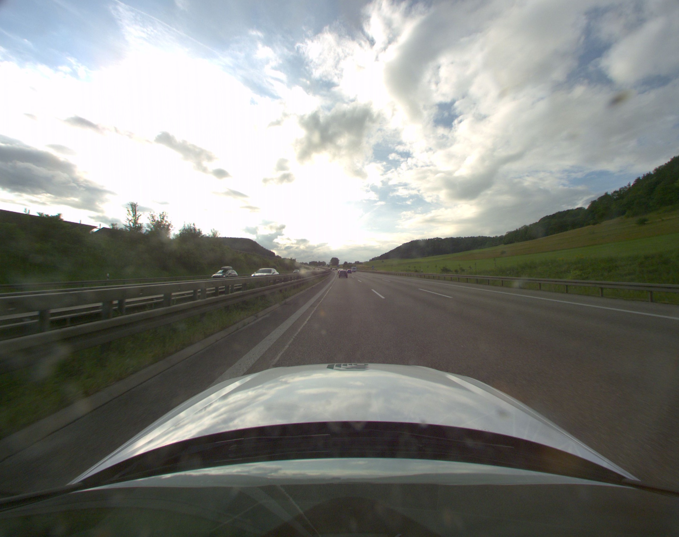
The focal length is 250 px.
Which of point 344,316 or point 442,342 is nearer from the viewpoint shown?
point 442,342

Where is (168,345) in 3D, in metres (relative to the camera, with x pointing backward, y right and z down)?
(-4.55, -3.15, 1.39)

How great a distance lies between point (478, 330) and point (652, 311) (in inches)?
280

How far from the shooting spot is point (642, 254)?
53.8ft

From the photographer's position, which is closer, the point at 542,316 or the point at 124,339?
the point at 124,339

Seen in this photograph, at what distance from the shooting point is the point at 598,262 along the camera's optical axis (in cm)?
1855

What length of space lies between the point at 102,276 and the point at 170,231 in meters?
20.6

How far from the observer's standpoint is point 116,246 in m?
33.4

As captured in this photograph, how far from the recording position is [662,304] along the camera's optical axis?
379 inches

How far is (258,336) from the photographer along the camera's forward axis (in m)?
5.77

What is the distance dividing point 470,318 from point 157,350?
7.59 m

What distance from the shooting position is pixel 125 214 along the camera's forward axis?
125ft

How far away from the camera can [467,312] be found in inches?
336

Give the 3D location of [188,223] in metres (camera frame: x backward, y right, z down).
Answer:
(-53.62, -32.92, -9.02)

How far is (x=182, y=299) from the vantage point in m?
7.72

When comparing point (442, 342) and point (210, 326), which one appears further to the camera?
point (210, 326)

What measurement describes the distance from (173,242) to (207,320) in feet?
137

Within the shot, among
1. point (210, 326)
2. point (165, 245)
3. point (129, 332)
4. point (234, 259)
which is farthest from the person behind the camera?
point (234, 259)

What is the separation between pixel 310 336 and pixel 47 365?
398 cm

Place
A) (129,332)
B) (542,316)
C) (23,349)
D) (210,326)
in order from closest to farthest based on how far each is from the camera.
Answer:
1. (23,349)
2. (129,332)
3. (210,326)
4. (542,316)

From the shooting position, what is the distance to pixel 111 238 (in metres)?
35.4

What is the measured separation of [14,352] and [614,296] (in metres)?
18.7

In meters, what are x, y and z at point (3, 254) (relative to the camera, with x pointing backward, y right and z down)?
(-20.63, -27.69, -0.99)
